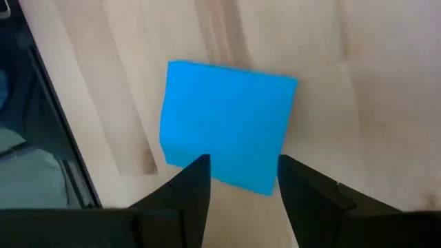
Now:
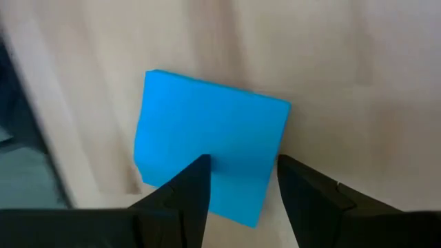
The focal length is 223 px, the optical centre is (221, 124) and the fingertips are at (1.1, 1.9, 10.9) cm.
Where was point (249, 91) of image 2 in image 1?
[259, 72]
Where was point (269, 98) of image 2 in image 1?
[278, 77]
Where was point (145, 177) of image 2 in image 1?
[168, 158]
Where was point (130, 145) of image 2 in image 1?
[154, 129]
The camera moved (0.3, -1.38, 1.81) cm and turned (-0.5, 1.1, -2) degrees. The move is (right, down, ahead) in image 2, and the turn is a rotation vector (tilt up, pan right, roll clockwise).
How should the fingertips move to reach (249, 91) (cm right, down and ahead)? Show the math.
In image 1: (259, 72)
Lens distortion: small
Corrected for the turn = (259, 72) rotated by (0.5, -1.1, 2) degrees = (257, 71)
Parallax in y = 71 - 91 = -20 px
Pixels from centre = 71 - 124 = -53 px
Depth = (focal length × move down - pixels from centre × move ahead) / parallax = (223 × (-1.38) - (-53) × 1.81) / (-20) = (-307.74 - (-95.93)) / (-20) = -211.81 / (-20) = 10.6 cm
Right of the camera = (x - centre x) × depth / focal length = (249 - 221) × 10.6 / 223 = 1.3 cm
Down from the camera = (y - centre y) × depth / focal length = (91 - 124) × 10.6 / 223 = -1.6 cm
Offset = (right, down, depth) - fingertips = (1.3, -1.6, 10.6) - (1.1, 1.9, 10.9) = (0.2, -3.5, -0.3) cm
Between the fingers? no
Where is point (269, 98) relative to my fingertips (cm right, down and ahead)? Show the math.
In image 1: (278, 77)
Lens distortion: small
Corrected for the turn = (278, 77) rotated by (0.5, -1.1, 2) degrees = (275, 77)
Parallax in y = 77 - 98 = -21 px
Pixels from centre = 77 - 124 = -47 px
Depth = (focal length × move down - pixels from centre × move ahead) / parallax = (223 × (-1.38) - (-47) × 1.81) / (-21) = (-307.74 - (-85.07)) / (-21) = -222.67 / (-21) = 10.6 cm
Right of the camera = (x - centre x) × depth / focal length = (269 - 221) × 10.6 / 223 = 2.3 cm
Down from the camera = (y - centre y) × depth / focal length = (98 - 124) × 10.6 / 223 = -1.2 cm
Offset = (right, down, depth) - fingertips = (2.3, -1.2, 10.6) - (1.1, 1.9, 10.9) = (1.2, -3.1, -0.3) cm
Between the fingers? no
